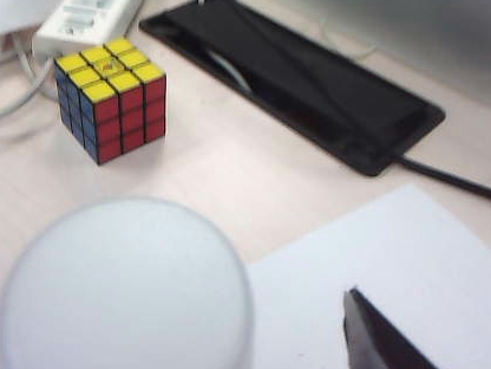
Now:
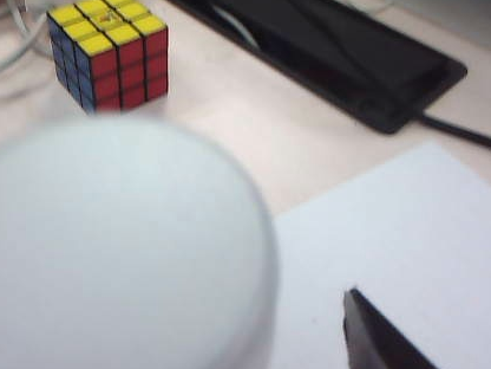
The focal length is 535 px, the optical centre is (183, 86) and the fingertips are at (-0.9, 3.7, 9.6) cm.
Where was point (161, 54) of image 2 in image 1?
[159, 100]
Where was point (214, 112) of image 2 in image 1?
[208, 154]
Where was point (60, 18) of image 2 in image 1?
[67, 66]
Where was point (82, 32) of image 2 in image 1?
[86, 80]
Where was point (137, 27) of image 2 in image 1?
[138, 75]
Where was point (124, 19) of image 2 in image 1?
[126, 67]
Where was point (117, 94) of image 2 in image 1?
[118, 137]
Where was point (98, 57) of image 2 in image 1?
[101, 104]
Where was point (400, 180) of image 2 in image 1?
[381, 221]
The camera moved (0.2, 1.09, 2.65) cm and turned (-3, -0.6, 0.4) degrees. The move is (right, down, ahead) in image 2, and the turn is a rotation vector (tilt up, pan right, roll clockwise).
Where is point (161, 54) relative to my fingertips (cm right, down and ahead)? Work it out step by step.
Match in image 1: (159, 100)
Lens distortion: small
Corrected for the turn = (159, 100) rotated by (3, 0.6, -0.4) degrees = (165, 72)
Shift in y = 72 - 54 = 18 px
Pixels from centre = 72 - 86 = -14 px
Depth = (focal length * move down - pixels from centre * move ahead) / shift = (535 * 1.09 - (-14) * 2.65) / 18 = (583.15 - (-37.1)) / 18 = 620.25 / 18 = 34.5 cm
Right of the camera = (x - centre x) * depth / focal length = (161 - 183) * 34.5 / 535 = -1.4 cm
Down from the camera = (y - centre y) * depth / focal length = (54 - 86) * 34.5 / 535 = -2.1 cm
Offset = (right, down, depth) - fingertips = (-1.4, -2.1, 34.5) - (-0.9, 3.7, 9.6) = (-0.5, -5.8, 24.9) cm
Would closing now pinch that exact spot? no
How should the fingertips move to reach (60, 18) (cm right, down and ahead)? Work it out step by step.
Match in image 1: (67, 66)
Lens distortion: small
Corrected for the turn = (67, 66) rotated by (3, 0.6, -0.4) degrees = (72, 39)
Shift in y = 39 - 18 = 21 px
Pixels from centre = 39 - 86 = -47 px
Depth = (focal length * move down - pixels from centre * move ahead) / shift = (535 * 1.09 - (-47) * 2.65) / 21 = (583.15 - (-124.55)) / 21 = 707.7 / 21 = 33.7 cm
Right of the camera = (x - centre x) * depth / focal length = (60 - 183) * 33.7 / 535 = -7.7 cm
Down from the camera = (y - centre y) * depth / focal length = (18 - 86) * 33.7 / 535 = -4.3 cm
Offset = (right, down, depth) - fingertips = (-7.7, -4.3, 33.7) - (-0.9, 3.7, 9.6) = (-6.8, -8.0, 24.1) cm
Would closing now pinch that exact spot? no
